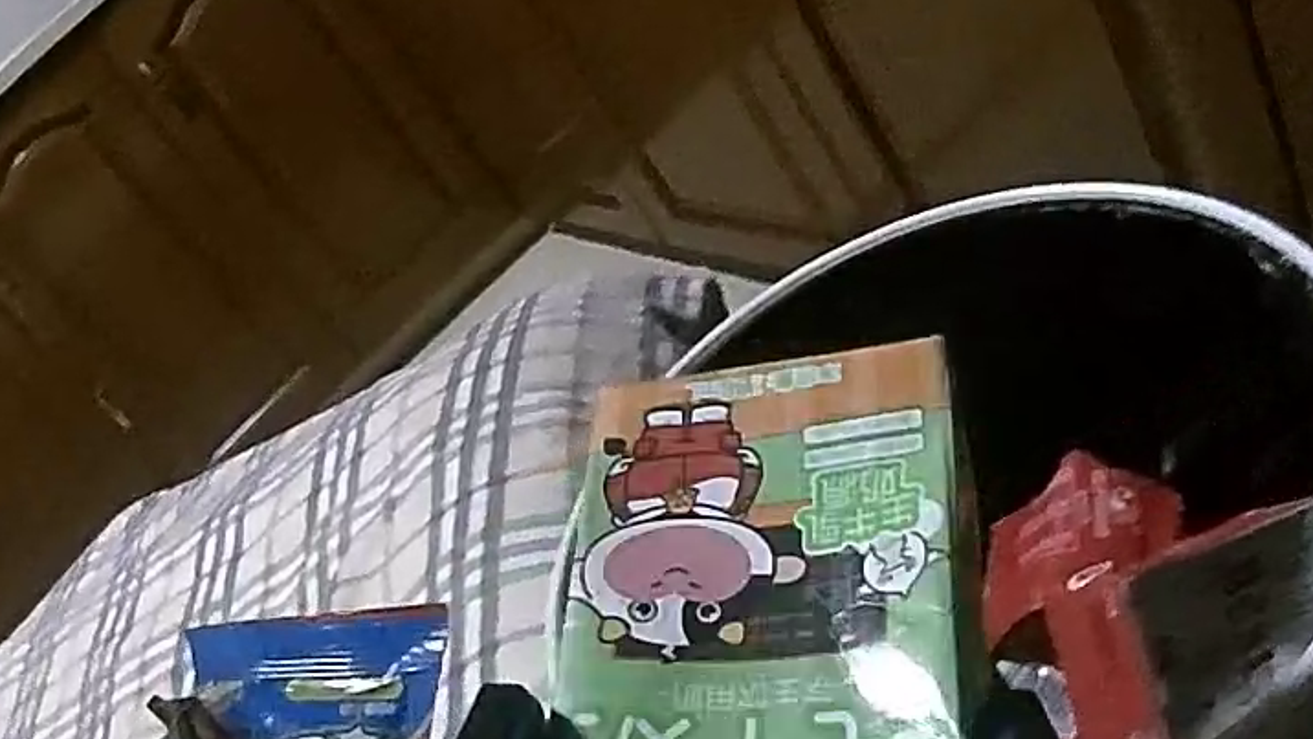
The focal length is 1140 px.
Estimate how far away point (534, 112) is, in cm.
135.8
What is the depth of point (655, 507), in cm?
13.1
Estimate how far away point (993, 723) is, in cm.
10.8
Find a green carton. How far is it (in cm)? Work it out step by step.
Pixel: (778, 670)
Edge pixels: (574, 731), (984, 695)
Apparent span = √((984 - 574)² + (731 - 695)²) = 412 px
True span ≈ 4.3 cm
Distance = focal length · true span / apparent span = 1140 · 4.3 / 412 = 11.9 cm
